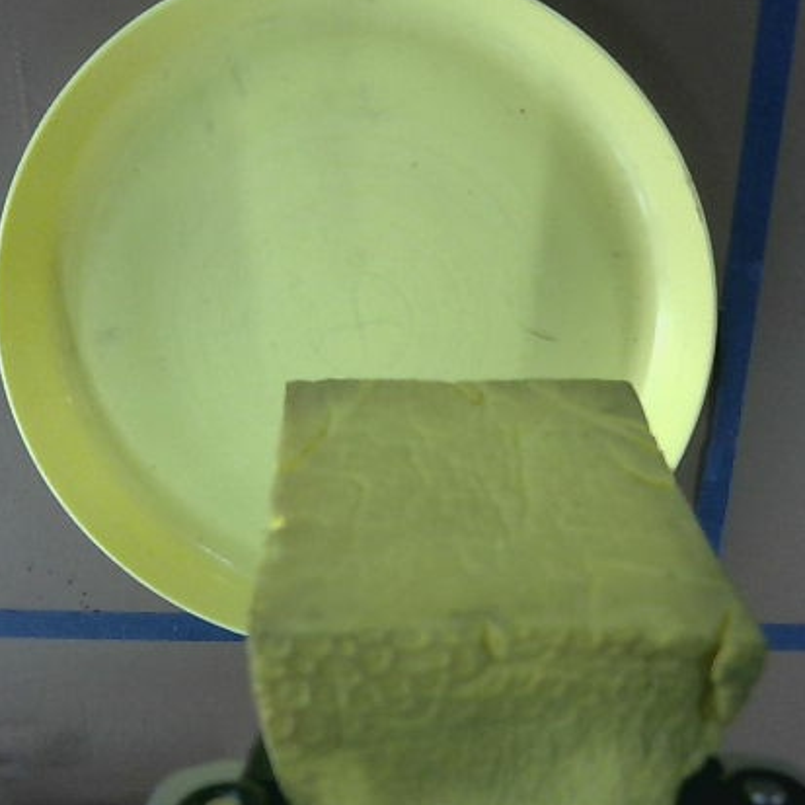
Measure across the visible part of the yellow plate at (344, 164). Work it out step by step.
True size ≈ 17.9 cm
Edge pixels: (6, 388), (666, 134)
Size in the image = √((666 - 6)² + (388 - 134)²) = 707 px
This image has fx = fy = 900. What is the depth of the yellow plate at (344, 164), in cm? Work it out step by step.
Distance from the camera = focal length · true size / size in the image = 900 · 17.9 / 707 = 22.8 cm
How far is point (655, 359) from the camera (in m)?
0.24
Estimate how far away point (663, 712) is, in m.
0.11
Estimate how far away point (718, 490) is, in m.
0.27
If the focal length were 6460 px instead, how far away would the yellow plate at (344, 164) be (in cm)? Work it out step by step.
Distance from the camera = focal length · true size / size in the image = 6460 · 17.9 / 707 = 163.6 cm
